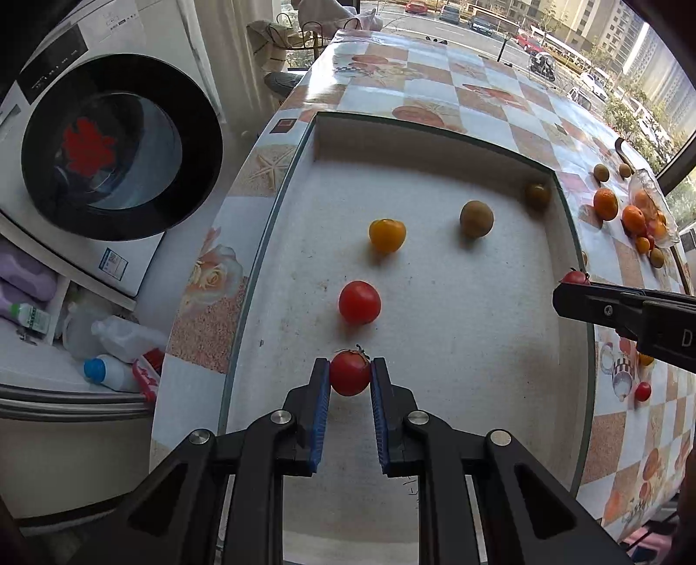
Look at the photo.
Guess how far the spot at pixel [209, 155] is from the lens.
It's about 41 cm away.
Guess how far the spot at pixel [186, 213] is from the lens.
It's about 52 cm away.
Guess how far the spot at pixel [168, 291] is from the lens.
It's about 72 cm away.
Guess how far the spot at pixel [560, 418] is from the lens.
It's about 13 cm away.
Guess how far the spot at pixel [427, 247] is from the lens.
It's about 17 cm away.
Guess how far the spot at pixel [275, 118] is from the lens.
It's about 22 cm away.
